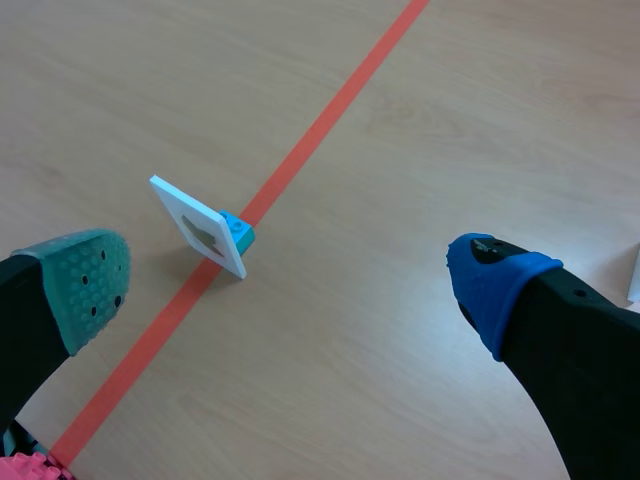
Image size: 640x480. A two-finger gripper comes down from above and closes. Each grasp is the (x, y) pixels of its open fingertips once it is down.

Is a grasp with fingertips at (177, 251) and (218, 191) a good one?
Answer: Yes

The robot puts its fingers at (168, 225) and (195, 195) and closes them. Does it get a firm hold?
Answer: Yes

